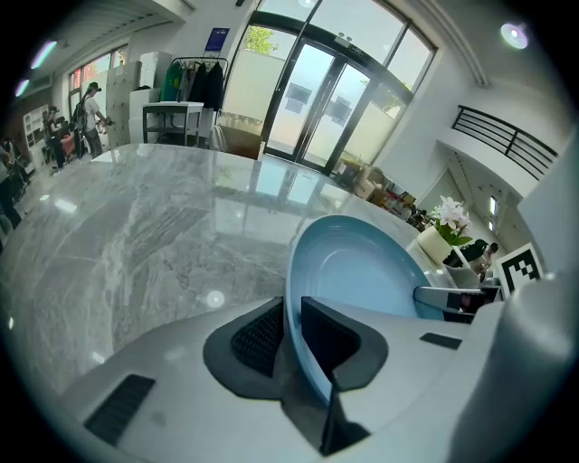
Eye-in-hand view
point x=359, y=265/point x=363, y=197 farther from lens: Point x=363, y=197
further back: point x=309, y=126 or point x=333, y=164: Point x=333, y=164
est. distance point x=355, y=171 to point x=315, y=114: 1.4 metres
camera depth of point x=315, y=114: 2.1 metres
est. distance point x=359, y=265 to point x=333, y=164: 3.2 metres
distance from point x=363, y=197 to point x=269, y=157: 2.0 metres
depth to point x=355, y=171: 2.7 metres
